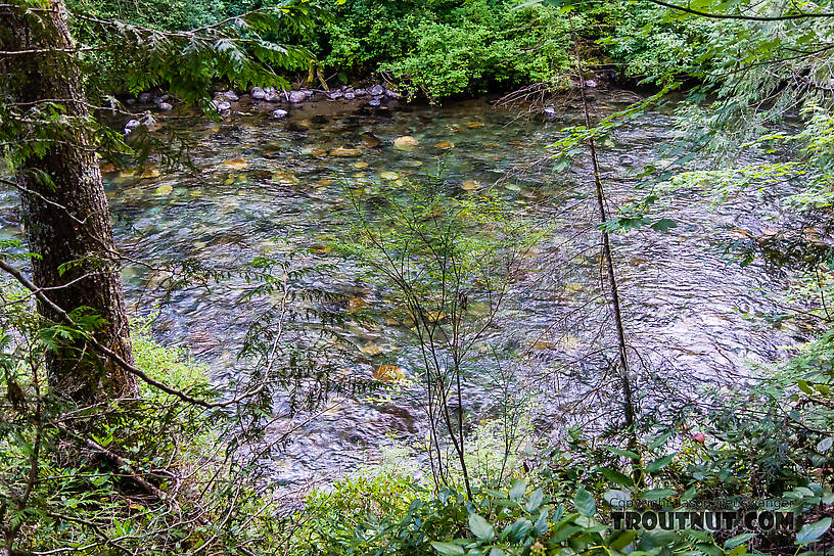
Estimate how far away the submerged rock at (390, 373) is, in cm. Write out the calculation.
Edge pixels: (374, 376), (406, 376)
Real size ≈ 27.7 cm
Size in pixels = 406 − 374 = 32 px
Focal length ≈ 540 px
Depth = focal length × real size ÷ size in pixels = 540 × 27.7 ÷ 32 = 467.4 cm
